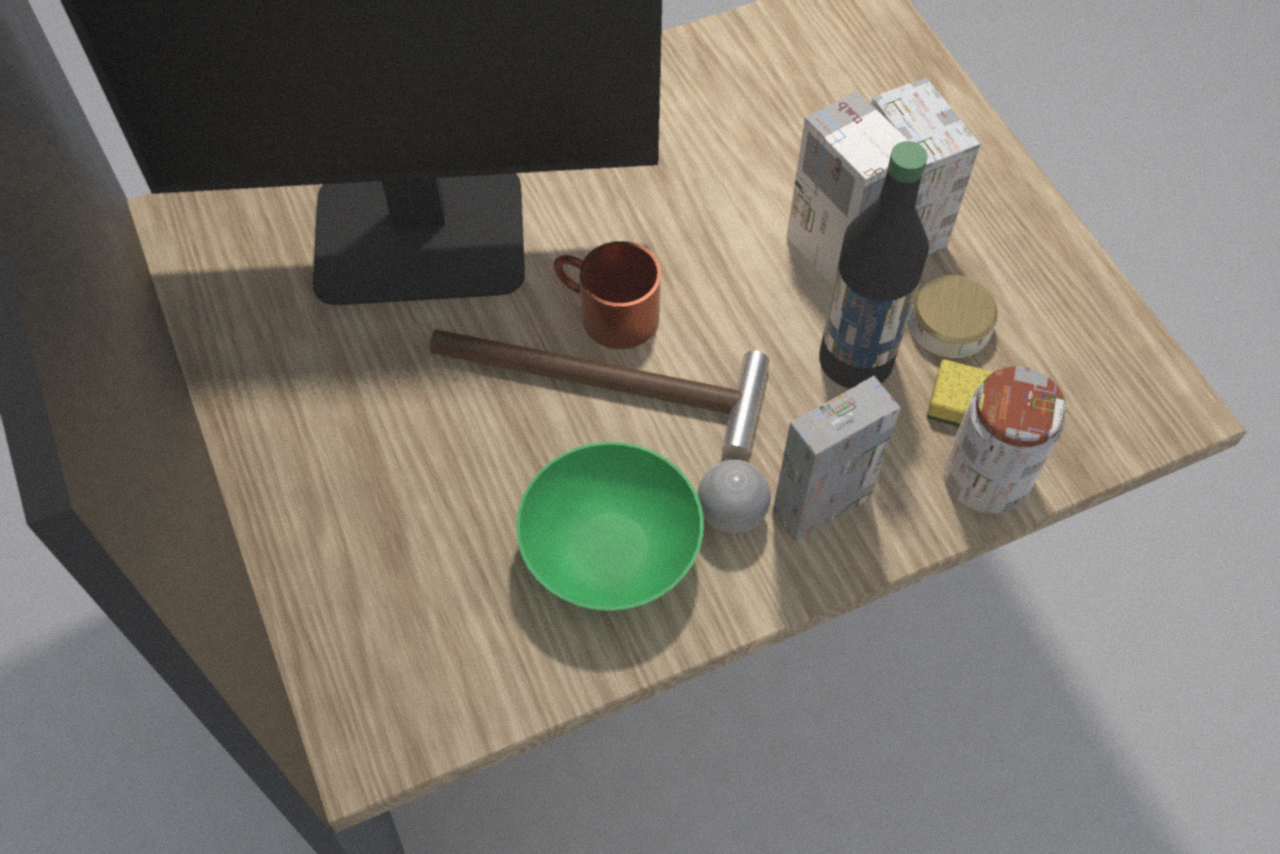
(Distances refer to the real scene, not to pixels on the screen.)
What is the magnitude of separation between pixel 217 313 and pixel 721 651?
2.055 feet

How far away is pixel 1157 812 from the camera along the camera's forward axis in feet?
6.328

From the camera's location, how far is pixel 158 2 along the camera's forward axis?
44.35 inches

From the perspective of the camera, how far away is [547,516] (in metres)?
1.235

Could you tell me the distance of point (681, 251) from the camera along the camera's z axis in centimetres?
141.8

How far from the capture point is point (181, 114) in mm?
1239

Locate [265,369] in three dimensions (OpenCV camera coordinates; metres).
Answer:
(-0.376, -0.058, 1.340)

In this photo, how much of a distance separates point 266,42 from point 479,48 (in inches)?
7.32

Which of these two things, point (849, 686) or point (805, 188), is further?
point (849, 686)

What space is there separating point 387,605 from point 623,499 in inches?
9.36

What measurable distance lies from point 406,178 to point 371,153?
0.159 feet

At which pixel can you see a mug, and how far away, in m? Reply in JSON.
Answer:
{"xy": [620, 284], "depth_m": 1.387}

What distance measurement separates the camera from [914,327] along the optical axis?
134.8cm

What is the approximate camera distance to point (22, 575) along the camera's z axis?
2110 mm

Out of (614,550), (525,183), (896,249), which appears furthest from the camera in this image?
(525,183)

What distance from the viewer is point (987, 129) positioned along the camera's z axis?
1507 millimetres

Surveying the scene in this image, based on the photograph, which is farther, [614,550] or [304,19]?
[614,550]

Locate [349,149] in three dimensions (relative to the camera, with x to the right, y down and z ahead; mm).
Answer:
(-282, -270, 1297)

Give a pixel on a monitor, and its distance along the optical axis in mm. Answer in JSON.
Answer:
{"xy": [383, 118], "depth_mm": 1264}
